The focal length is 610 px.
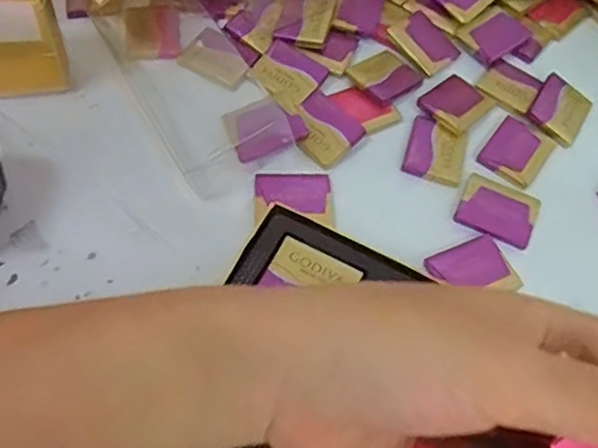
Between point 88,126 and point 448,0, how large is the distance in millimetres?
237

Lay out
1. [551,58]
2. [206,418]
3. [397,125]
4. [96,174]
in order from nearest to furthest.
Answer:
[206,418] → [96,174] → [397,125] → [551,58]

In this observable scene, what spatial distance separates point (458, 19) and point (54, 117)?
0.25 meters

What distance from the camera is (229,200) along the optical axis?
1.034 feet

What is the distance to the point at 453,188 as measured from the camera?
329mm

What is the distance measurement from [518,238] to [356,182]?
0.292 feet

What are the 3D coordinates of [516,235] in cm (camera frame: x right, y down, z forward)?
(11.3, 0.6, 31.5)

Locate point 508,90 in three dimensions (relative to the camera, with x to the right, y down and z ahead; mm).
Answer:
(126, -80, 365)

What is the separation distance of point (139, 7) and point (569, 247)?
285 millimetres

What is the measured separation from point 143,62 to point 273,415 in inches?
10.17

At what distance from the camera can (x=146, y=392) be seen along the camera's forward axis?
0.544ft

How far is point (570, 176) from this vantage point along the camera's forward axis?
0.34 metres

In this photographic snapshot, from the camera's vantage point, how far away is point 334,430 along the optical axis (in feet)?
0.53

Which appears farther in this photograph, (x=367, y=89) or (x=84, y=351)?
(x=367, y=89)

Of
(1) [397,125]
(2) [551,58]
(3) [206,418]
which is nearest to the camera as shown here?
(3) [206,418]

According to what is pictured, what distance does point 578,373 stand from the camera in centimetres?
13.7

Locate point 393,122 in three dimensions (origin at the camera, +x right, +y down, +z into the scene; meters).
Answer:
(0.054, -0.058, 0.348)

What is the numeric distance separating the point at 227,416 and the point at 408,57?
0.890 ft

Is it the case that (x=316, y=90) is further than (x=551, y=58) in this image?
No

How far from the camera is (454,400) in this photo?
0.14 m

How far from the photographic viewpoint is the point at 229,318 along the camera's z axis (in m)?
0.16

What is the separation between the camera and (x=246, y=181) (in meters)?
0.32

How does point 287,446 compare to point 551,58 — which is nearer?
point 287,446
